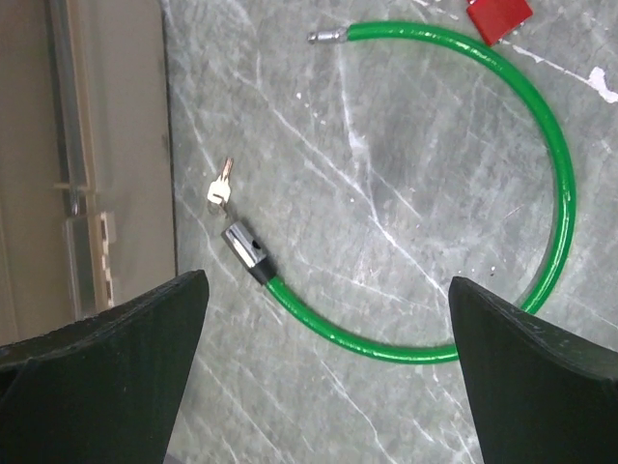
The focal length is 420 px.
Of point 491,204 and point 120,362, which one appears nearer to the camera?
point 120,362

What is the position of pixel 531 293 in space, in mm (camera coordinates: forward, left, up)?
(314, -176, -49)

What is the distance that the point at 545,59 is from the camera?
28.1 cm

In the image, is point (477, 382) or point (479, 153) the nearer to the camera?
point (477, 382)

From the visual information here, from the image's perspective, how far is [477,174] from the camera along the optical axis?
0.311 metres

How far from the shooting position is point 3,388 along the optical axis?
0.065 metres

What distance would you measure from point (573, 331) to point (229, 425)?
339 millimetres

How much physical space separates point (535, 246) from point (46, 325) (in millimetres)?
351

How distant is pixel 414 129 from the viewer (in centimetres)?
31.9

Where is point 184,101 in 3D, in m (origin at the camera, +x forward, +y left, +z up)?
(0.377, 0.108, 0.114)

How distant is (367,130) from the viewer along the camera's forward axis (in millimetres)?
331

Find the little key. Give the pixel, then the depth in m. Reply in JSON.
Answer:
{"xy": [220, 188], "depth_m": 0.381}

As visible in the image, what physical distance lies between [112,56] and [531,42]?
297 millimetres

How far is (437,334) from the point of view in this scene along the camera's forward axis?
0.346 metres

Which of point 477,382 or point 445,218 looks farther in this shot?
point 445,218

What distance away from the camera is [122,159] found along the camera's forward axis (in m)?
0.319

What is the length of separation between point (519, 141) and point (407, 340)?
186 millimetres

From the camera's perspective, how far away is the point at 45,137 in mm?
276
